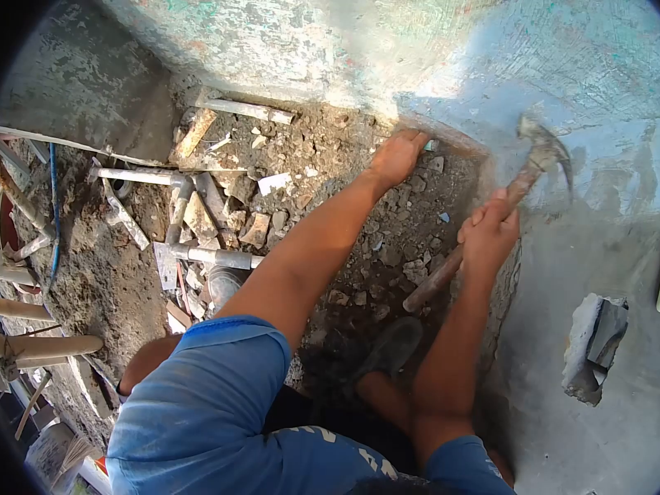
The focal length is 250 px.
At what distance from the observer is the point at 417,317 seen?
587 mm

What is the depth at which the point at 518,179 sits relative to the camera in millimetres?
236

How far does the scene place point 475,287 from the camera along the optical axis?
0.269 m

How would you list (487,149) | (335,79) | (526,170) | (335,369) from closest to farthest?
(526,170) → (335,79) → (487,149) → (335,369)

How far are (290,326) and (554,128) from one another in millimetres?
450

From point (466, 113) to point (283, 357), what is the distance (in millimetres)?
432

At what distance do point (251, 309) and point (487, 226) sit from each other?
0.277 metres

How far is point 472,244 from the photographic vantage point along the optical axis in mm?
273

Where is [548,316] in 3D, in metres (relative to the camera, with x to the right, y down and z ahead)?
(0.314, 0.101, 0.255)

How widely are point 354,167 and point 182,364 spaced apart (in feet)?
1.599

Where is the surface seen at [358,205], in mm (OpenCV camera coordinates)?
(40, -59, 350)

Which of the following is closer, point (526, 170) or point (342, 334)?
point (526, 170)

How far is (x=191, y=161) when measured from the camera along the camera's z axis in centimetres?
55.0

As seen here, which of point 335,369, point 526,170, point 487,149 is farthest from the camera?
point 335,369

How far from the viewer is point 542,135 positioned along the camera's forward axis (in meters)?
0.197

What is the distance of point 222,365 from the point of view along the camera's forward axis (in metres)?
0.165

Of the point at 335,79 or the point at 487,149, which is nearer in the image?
the point at 335,79

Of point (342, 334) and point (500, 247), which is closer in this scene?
point (500, 247)

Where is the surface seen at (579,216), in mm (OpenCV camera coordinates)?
(335, -45, 216)

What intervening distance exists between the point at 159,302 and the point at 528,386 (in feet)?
2.937

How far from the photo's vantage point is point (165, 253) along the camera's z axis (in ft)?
1.928

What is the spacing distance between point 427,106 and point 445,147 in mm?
163

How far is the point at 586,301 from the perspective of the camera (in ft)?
0.631
